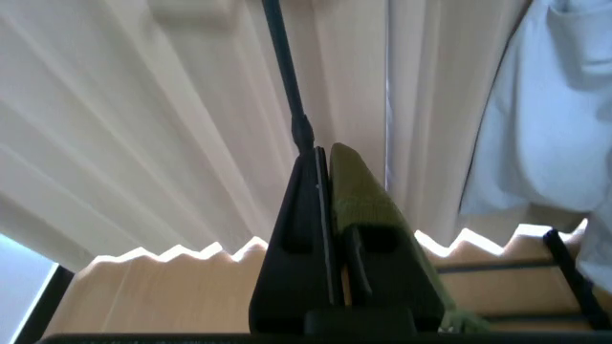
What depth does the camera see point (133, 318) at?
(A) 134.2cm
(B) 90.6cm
(A) 134.2cm
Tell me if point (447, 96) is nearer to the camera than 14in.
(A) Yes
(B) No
(B) No
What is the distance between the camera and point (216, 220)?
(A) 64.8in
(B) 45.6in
(B) 45.6in
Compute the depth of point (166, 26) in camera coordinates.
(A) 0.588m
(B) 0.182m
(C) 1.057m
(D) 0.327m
(A) 0.588m
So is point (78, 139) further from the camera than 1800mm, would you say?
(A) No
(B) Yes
(A) No
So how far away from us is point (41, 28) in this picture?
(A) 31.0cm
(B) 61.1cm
(B) 61.1cm
